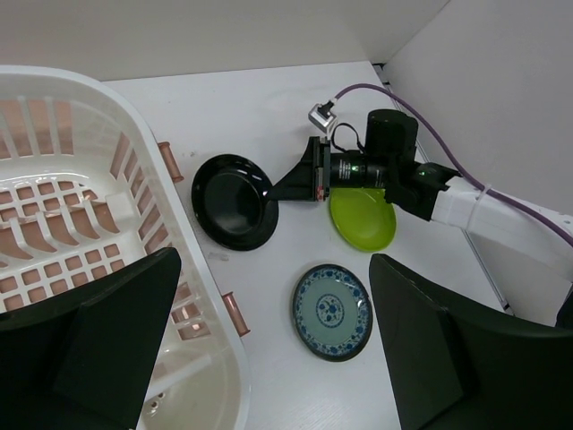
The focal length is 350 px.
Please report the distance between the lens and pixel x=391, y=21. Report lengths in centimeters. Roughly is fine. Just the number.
73
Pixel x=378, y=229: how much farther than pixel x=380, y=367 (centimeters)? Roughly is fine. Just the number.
10
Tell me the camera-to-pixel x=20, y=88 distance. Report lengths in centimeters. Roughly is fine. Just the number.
32
